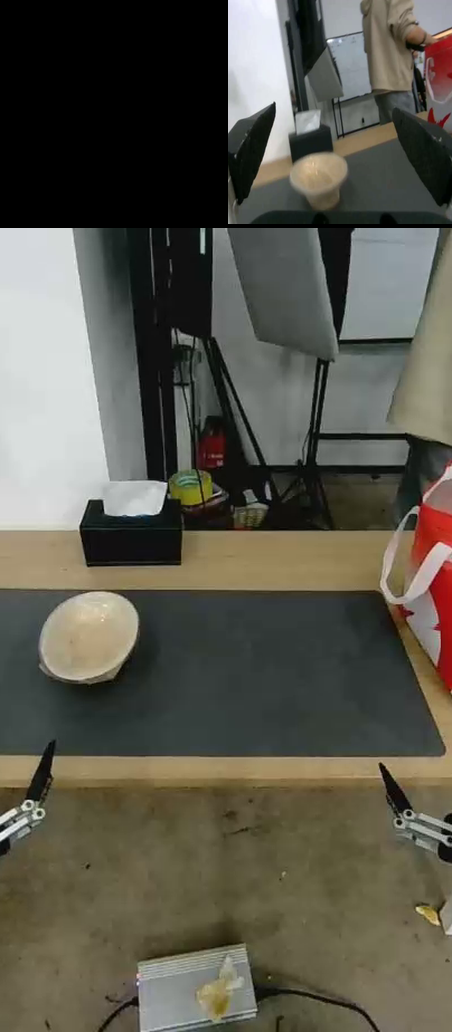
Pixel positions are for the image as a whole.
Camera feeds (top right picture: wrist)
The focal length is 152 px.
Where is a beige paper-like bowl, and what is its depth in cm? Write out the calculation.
Pixel: (318, 177)
Opposite edges: (308, 202), (326, 152)
Span in the image = sqrt((326 - 308)^2 + (202 - 152)^2) = 53 px
True span: about 15.5 cm
Distance = focal length * true span / span in the image = 152 * 15.5 / 53 = 44.5 cm
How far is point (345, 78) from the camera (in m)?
3.17
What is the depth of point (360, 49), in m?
3.18
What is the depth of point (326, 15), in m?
3.06
